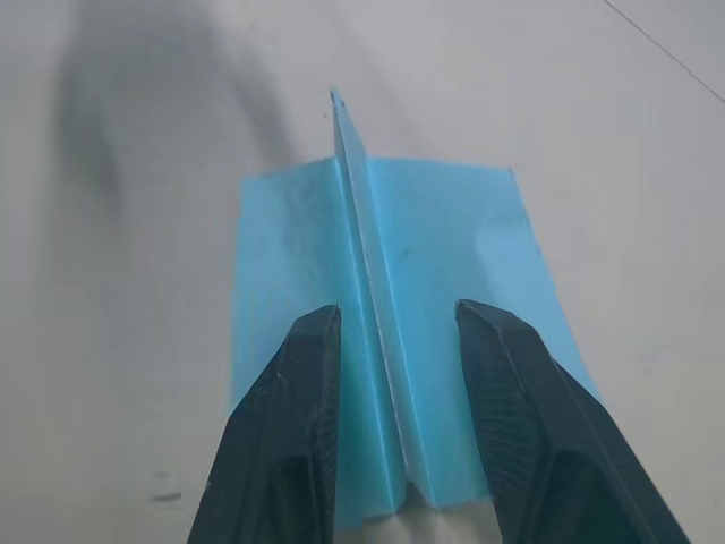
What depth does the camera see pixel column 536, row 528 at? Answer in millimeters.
about 63 millimeters
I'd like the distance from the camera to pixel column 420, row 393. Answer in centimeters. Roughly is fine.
about 10 centimeters
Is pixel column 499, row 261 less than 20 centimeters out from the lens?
yes
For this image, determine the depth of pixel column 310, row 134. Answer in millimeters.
about 170 millimeters
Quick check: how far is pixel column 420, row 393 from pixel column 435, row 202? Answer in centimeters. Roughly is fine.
about 6 centimeters
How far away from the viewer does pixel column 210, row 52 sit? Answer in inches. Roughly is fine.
about 7 inches
